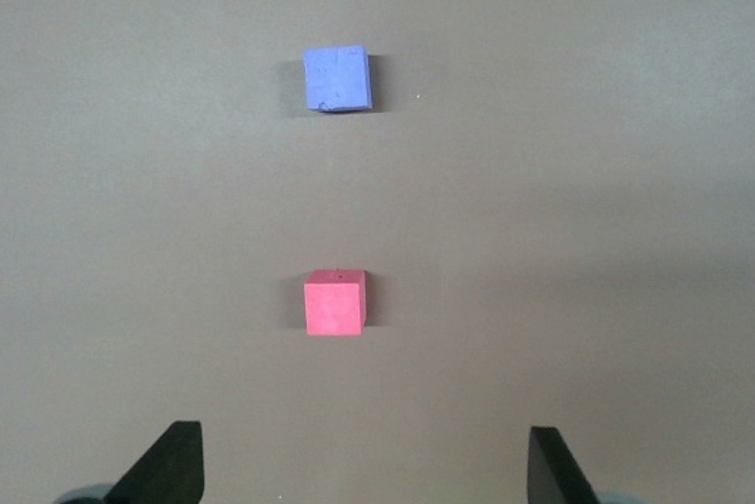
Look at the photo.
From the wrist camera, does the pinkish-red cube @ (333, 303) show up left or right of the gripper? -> Left.
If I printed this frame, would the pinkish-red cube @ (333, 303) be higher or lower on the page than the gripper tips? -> Higher.
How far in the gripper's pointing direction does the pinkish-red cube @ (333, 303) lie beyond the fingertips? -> ~43.5 centimeters.
